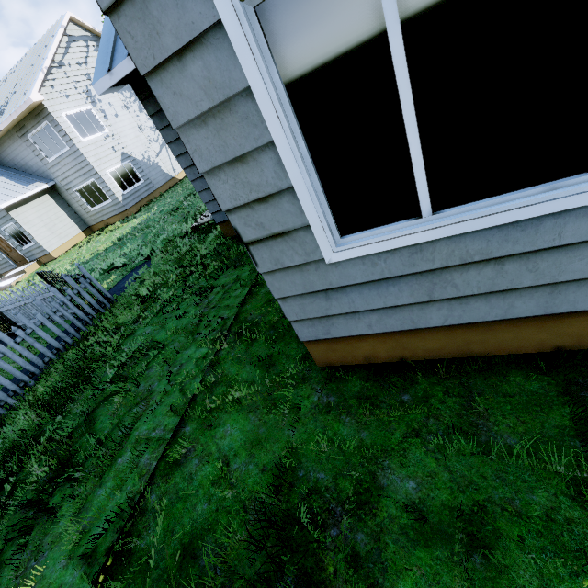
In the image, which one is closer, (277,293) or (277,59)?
(277,59)

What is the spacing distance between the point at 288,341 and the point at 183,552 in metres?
1.92

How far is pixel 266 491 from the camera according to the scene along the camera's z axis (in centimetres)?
215

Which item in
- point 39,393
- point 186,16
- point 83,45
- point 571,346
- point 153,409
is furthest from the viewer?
point 83,45

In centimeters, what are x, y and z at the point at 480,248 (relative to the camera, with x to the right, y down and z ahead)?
(104, -25, 163)

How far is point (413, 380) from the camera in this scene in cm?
233

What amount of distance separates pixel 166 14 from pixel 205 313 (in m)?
3.74

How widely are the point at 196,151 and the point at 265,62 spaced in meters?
0.58

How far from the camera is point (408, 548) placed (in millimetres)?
1605

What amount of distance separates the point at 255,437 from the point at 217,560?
818 mm

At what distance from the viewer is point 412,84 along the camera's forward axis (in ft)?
4.20

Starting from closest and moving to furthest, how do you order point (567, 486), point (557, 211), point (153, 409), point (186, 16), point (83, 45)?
point (186, 16) → point (557, 211) → point (567, 486) → point (153, 409) → point (83, 45)

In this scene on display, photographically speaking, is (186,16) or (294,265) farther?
(294,265)

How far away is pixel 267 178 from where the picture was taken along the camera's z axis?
5.41 feet

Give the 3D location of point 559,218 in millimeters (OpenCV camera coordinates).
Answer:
(1307, -372, 1444)

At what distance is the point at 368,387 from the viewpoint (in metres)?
2.45

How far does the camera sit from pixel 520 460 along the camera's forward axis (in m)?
1.67

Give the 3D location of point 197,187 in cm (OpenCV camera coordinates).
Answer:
(-199, -220, 609)

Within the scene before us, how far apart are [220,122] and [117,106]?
21778mm

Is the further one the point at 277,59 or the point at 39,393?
the point at 39,393

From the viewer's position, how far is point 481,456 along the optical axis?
1.78 m

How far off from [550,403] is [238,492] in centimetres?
222

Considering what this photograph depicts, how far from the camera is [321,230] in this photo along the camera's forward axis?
1.78 m
